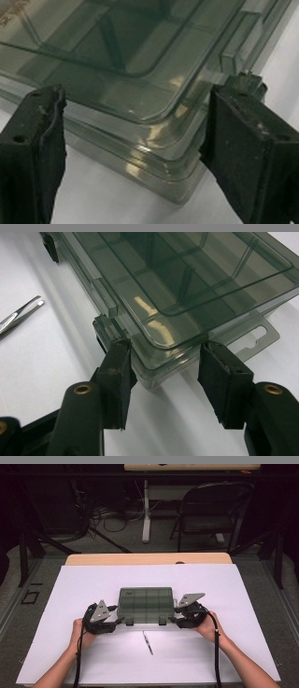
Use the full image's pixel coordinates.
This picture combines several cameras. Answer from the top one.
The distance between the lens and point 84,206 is 14.3cm.
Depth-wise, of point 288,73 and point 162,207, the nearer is point 162,207.
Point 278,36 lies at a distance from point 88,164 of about 11.1cm.
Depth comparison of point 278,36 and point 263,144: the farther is point 278,36.
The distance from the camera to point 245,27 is 10.9cm.
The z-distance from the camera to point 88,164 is 15.5cm.
